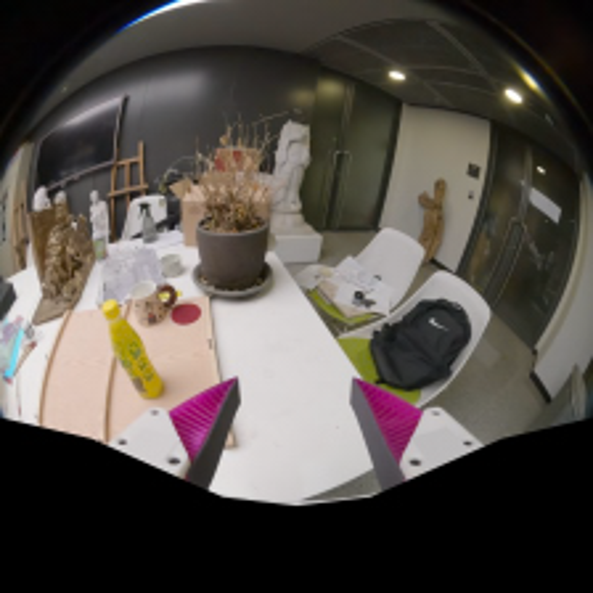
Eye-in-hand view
between the yellow bottle at (131, 350) and the white chair at (456, 300) which is further from camera
Tell me briefly.
Looks like the white chair.
the black backpack at (419, 345) vs the long white table at (287, 358), which is further away
Tell me briefly.
The black backpack, it's more distant.
camera to pixel (353, 112) distance pls
Tell me briefly.
2.498 m, roughly.
Q: distance between the black backpack at (419, 345) and the white chair at (456, 300)? Tell me briefly.
Just about 0.293 m.
